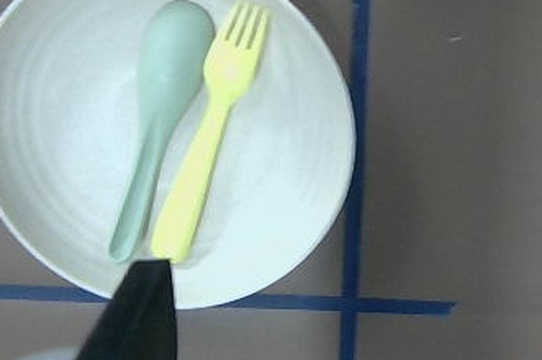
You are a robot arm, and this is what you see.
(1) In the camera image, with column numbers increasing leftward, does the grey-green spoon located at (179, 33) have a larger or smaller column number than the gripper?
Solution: larger
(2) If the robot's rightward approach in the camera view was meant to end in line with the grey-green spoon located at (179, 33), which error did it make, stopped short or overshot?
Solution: overshot
